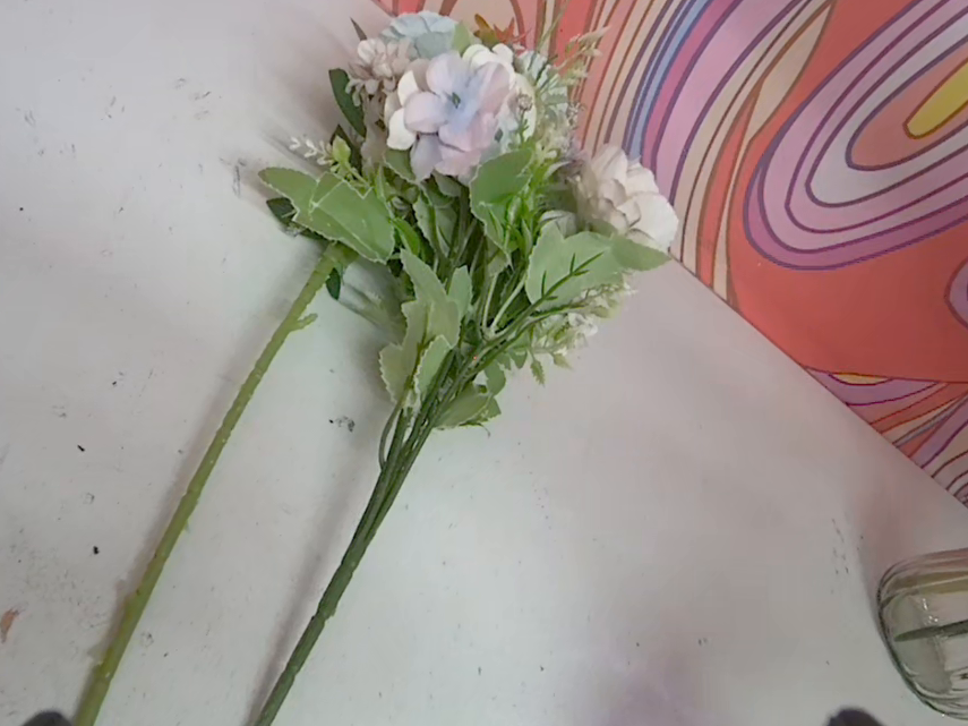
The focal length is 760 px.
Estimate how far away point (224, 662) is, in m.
0.249
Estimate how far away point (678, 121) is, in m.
0.584
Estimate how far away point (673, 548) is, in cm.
43.5
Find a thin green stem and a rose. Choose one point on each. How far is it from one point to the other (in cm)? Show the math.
Thin green stem: at (339, 250), depth: about 34.6 cm
Rose: at (617, 189), depth: about 32.6 cm
Offset in the image plane: about 12.4 cm
Depth offset = 34.6 - 32.6 = 2.0 cm
Distance = sqrt(offset in the image plane^2 + depth offset^2) = sqrt(12.4^2 + 2.0^2) = 12.6 cm
